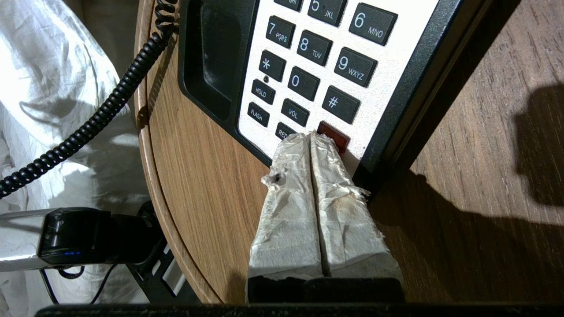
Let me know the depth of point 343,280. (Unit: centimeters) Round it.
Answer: approx. 6 cm
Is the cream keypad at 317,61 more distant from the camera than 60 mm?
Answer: yes
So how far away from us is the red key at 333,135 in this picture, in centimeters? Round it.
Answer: approx. 12 cm
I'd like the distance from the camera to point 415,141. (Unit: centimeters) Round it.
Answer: approx. 13 cm
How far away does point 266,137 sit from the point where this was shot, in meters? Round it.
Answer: approx. 0.15 m
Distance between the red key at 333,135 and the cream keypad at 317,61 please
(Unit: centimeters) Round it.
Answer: approx. 3 cm
